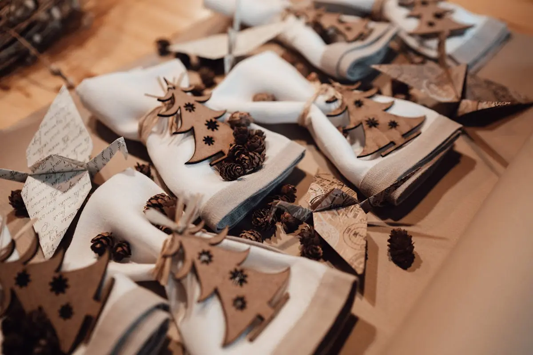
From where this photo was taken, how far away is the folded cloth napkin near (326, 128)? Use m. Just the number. 0.421
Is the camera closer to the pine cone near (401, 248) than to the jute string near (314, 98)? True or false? True
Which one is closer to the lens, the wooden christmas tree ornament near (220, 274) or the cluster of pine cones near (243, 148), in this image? wooden christmas tree ornament
